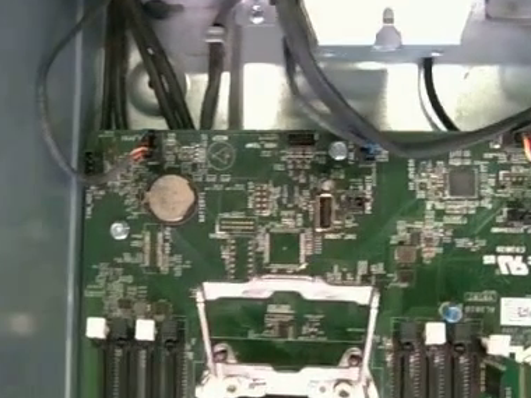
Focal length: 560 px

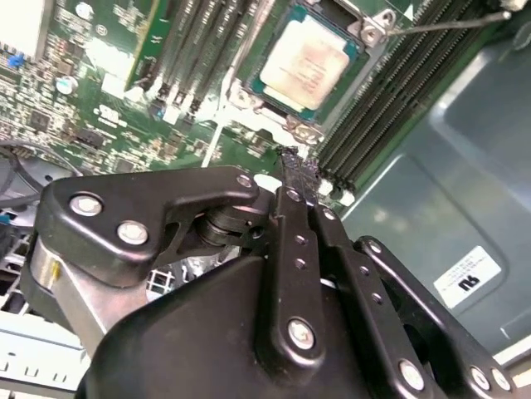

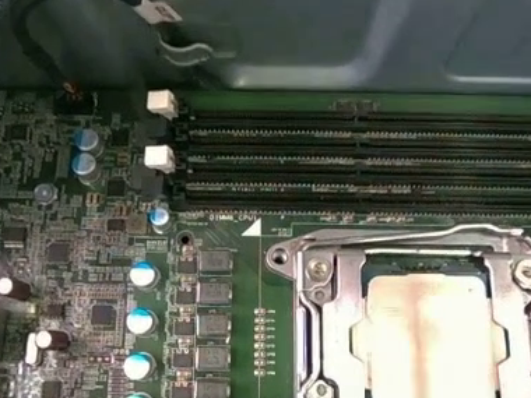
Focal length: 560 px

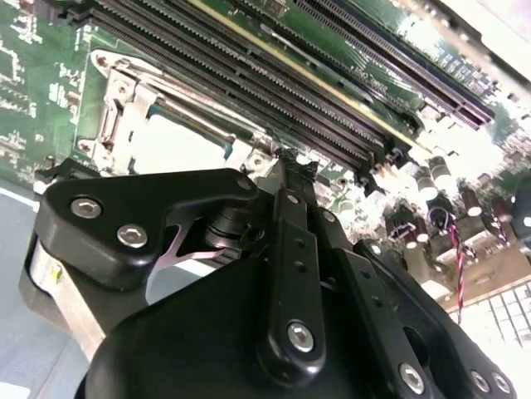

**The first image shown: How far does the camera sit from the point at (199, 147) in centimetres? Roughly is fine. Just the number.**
24

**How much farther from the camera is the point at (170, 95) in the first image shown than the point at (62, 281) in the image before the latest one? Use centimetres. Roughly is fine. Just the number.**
7

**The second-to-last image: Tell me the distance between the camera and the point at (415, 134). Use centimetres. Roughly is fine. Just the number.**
20

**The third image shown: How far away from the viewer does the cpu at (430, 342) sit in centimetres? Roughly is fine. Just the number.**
17

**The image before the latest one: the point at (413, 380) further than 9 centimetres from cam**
yep

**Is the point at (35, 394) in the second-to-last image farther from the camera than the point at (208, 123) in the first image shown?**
nope

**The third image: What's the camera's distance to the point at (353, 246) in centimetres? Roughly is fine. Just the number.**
19

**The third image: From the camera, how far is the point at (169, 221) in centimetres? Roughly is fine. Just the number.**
19

